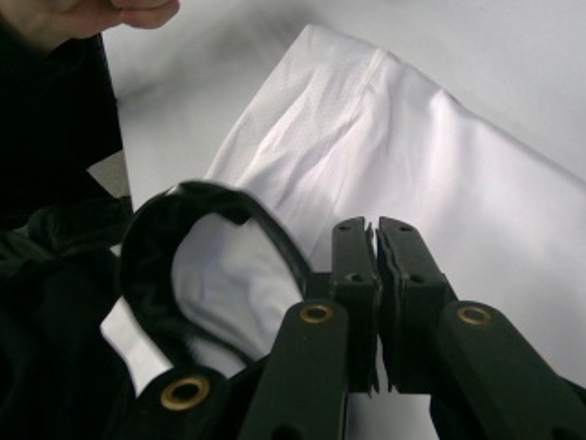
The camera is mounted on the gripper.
Range to the collar at (171, 241)? [meters] A rough figure will do. Answer in a sentence.
Its depth is about 0.19 meters.
How far is point (19, 316) from me, looking through this camera? [meters] A rough figure will do. Answer in a sentence.
I'd estimate 0.35 meters.
For point (475, 253) and point (226, 63), which is farther from the camera? Answer in a sentence.
Point (226, 63) is deeper.
